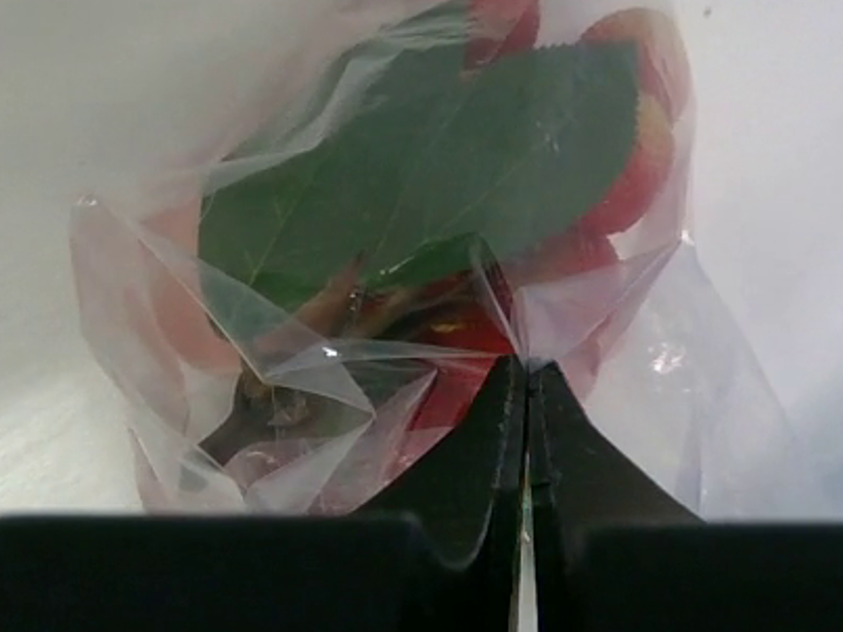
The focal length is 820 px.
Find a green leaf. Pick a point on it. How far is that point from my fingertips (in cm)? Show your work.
Where the fingertips would meet: pixel (532, 383), depth ≈ 14.9 cm
Green leaf: pixel (448, 170), depth ≈ 18.3 cm
Forward = object depth - fingertip depth = 18.3 - 14.9 = 3.4 cm
Right of the fingertips ≈ -1.9 cm
Down from the fingertips ≈ -4.3 cm
Distance = √(forward² + right² + down²) = √(3.4² + (-1.9)² + (-4.3)²) = 5.8 cm
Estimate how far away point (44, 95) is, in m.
0.20
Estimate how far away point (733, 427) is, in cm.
37.6
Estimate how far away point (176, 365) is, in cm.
20.8
